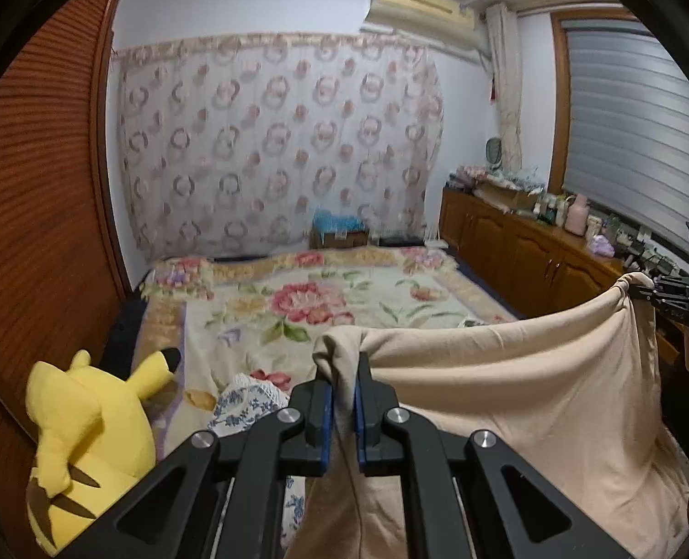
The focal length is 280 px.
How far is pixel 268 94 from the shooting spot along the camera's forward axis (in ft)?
4.81

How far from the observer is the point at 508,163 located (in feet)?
5.61

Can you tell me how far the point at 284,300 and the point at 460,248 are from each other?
1.55 meters

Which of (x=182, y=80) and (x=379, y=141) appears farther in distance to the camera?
(x=379, y=141)

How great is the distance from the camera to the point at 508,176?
1.58 metres

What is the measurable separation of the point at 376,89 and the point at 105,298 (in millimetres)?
1946

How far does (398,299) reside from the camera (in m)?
1.03

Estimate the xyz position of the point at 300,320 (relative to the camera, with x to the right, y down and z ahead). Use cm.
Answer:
(-14.0, 13.2, 88.4)

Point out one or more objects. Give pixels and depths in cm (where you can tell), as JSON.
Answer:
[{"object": "yellow plush toy", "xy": [85, 436]}, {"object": "floral blanket", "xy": [327, 299], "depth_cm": 101.0}, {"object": "soft beige cloth garment", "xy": [520, 395]}, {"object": "brown slatted wardrobe", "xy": [40, 203]}, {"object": "blue-and-white patterned cloth", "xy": [248, 403], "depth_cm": 52.8}]

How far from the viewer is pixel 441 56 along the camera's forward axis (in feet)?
5.11

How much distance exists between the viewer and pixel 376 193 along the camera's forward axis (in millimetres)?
1950

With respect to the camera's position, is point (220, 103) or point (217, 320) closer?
point (217, 320)

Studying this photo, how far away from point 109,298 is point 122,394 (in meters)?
0.62

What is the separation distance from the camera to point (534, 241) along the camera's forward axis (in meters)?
1.32

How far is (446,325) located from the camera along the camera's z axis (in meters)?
0.88

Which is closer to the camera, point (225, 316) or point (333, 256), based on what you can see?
point (225, 316)

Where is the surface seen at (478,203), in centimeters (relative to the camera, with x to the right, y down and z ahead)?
(92.6, -53.4, 175.1)

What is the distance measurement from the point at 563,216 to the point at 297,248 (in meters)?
1.83
